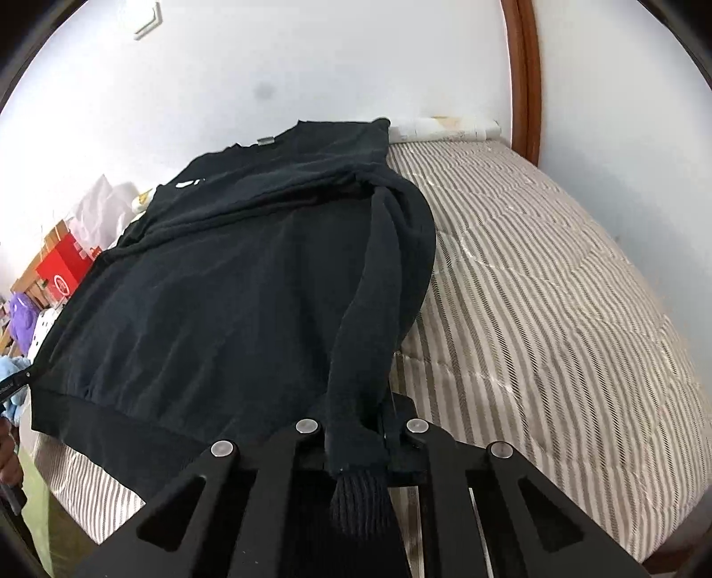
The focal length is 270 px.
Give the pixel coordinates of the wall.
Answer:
[311, 58]

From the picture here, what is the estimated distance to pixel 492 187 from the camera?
0.958ft

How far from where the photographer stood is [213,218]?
0.899 feet

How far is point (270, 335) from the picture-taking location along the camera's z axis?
171 millimetres

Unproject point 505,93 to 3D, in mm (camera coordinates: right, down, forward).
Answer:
(330, -470, 418)

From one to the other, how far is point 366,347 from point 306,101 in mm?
562

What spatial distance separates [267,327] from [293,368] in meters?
0.037

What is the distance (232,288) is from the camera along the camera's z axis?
209 millimetres

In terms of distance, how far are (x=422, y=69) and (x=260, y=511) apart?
25.86 inches

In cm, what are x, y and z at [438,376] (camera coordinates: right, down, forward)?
(4.6, 4.4, 15.1)

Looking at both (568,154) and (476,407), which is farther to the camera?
(568,154)

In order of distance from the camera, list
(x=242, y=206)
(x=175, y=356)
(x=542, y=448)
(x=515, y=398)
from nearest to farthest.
(x=542, y=448), (x=515, y=398), (x=175, y=356), (x=242, y=206)

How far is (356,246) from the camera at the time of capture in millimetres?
218

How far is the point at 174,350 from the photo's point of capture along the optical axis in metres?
0.173

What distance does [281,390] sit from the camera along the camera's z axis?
150mm

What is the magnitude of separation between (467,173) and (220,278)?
33.3 centimetres

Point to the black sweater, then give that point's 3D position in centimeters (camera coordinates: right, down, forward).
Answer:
(213,289), at (-12.4, -1.0, 21.1)

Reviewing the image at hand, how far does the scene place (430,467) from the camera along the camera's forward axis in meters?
0.063

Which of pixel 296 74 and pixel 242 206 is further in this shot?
pixel 296 74
